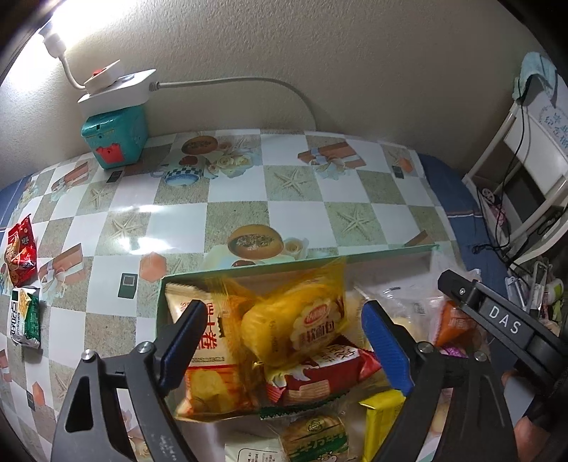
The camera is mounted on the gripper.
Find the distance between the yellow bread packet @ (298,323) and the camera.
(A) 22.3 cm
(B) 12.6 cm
B
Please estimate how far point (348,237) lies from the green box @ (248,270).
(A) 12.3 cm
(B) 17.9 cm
A
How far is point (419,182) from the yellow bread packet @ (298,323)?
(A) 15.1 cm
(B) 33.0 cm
B
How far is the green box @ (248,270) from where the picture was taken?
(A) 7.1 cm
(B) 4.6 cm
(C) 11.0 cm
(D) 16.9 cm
D
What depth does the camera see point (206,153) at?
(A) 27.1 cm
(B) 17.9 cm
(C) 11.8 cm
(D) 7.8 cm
A
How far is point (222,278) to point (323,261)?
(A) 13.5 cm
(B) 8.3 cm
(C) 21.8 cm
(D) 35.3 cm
B
